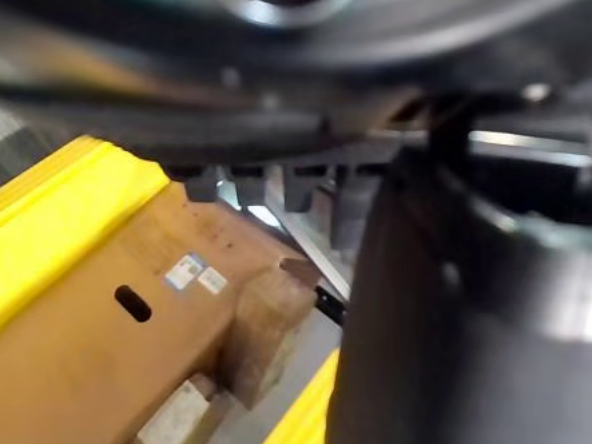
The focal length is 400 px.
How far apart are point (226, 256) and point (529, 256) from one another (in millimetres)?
605

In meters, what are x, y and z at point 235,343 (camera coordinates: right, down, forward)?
(-0.092, 0.185, 0.599)

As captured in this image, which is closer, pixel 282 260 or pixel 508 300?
pixel 508 300

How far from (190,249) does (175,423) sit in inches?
9.89

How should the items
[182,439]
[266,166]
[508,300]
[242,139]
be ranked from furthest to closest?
[182,439], [266,166], [242,139], [508,300]

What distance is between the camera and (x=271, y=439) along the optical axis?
13.56 inches

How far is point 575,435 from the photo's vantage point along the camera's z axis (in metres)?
0.039

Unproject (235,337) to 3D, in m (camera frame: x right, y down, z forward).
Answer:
(-0.091, 0.176, 0.595)

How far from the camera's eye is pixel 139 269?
2.055 feet

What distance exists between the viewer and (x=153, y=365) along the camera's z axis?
0.551 metres

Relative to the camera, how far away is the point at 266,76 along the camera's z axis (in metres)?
0.048

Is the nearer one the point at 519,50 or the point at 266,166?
the point at 519,50

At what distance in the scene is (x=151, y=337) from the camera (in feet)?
1.873

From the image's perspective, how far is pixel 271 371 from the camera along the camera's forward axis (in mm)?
612

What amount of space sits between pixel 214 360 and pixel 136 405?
0.123m

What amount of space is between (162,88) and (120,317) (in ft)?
2.024

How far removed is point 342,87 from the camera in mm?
49

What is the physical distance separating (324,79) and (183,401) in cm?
59.0

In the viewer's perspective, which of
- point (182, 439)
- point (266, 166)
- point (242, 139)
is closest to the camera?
point (242, 139)

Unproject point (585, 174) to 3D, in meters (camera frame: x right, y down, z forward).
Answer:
(0.031, -0.005, 0.044)

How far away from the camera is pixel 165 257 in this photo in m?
0.632

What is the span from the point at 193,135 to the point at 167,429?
572 millimetres

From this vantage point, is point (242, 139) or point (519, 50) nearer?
point (519, 50)
